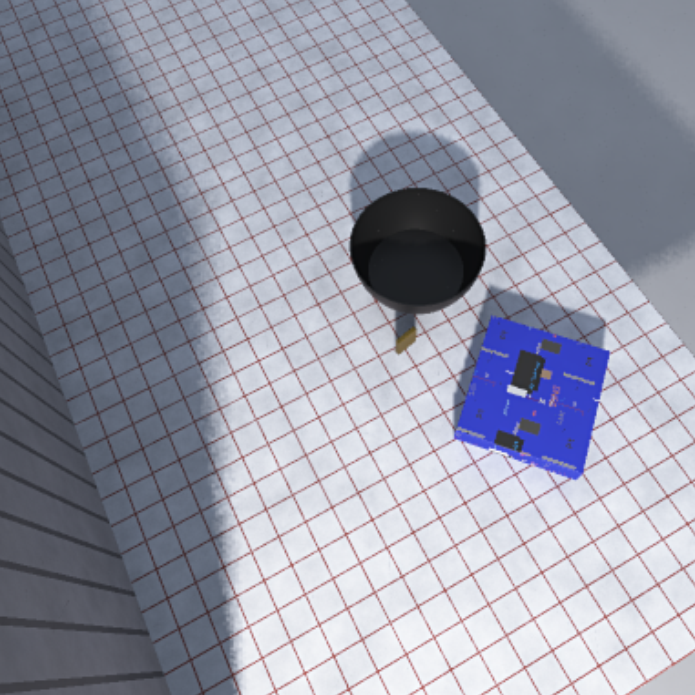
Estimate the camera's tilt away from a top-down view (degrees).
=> 22 deg
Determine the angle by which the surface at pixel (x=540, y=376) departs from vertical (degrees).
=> 90 deg
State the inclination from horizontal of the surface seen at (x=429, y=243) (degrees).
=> 1 deg
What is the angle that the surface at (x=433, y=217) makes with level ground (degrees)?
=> 68 deg
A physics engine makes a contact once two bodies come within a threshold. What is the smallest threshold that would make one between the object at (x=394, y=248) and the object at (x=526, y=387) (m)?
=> 0.052 m
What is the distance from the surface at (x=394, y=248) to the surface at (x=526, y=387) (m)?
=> 0.321 m
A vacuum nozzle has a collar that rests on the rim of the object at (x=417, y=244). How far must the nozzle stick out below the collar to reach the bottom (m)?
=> 0.085 m
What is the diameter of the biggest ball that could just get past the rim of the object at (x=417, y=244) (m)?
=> 0.208 m
